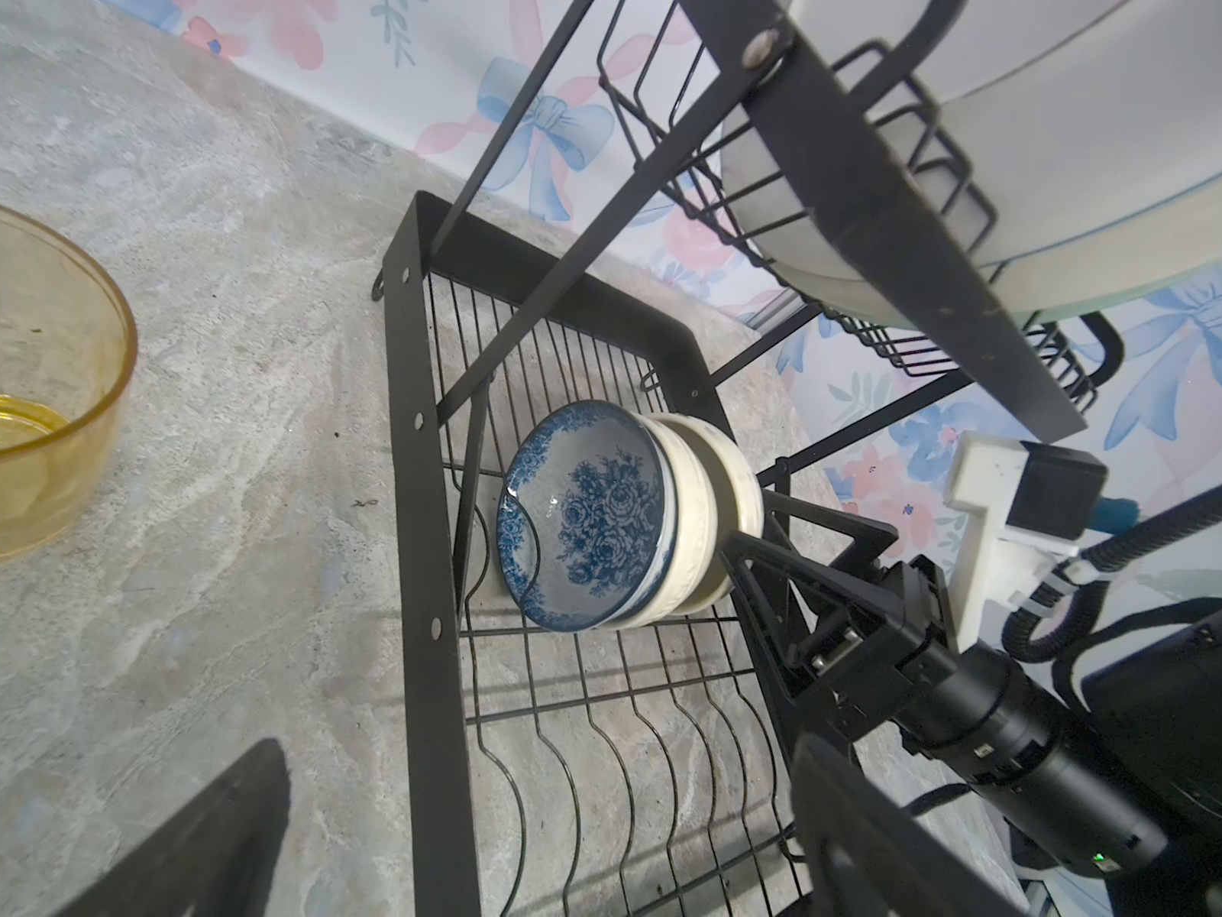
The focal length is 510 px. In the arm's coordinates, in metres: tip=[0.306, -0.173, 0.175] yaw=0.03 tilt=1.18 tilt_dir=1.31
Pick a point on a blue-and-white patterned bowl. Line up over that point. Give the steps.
Blue-and-white patterned bowl: pixel (585, 510)
Where the gripper would land: (299, 827)
Error right in the image ~ 0.111 m
Error up in the image ~ 0.147 m
Image right, in the arm's axes = (cos(yaw), sin(yaw)) = (cos(0.03), sin(0.03)) = (1.000, 0.030)
Image up, in the arm's axes = (-sin(yaw), cos(yaw)) = (-0.030, 1.000)
Move = error right * image right + error up * image up = 0.111 * (1.000, 0.030) + 0.147 * (-0.030, 1.000) = (0.107, 0.150) m
Goal = tip + move = (0.306, -0.173) + (0.107, 0.150) = (0.413, -0.023) m
Distance to move = sqrt(0.107**2 + 0.150**2) = 0.184 m
Lined up before the move (within 0.02 m)? 0.184 >= 0.02, so no
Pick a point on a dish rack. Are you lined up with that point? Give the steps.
Dish rack: pixel (631, 733)
Where the gripper would land: (299, 827)
Error right in the image ~ 0.185 m
Error up in the image ~ 0.049 m
Image right, in the arm's axes = (cos(yaw), sin(yaw)) = (cos(0.03), sin(0.03)) = (1.000, 0.030)
Image up, in the arm's axes = (-sin(yaw), cos(yaw)) = (-0.030, 1.000)
Move = error right * image right + error up * image up = 0.185 * (1.000, 0.030) + 0.049 * (-0.030, 1.000) = (0.184, 0.055) m
Goal = tip + move = (0.306, -0.173) + (0.184, 0.055) = (0.490, -0.118) m
Distance to move = sqrt(0.184**2 + 0.055**2) = 0.192 m
Lined up (within 0.02 m)? 0.192 >= 0.02, so no
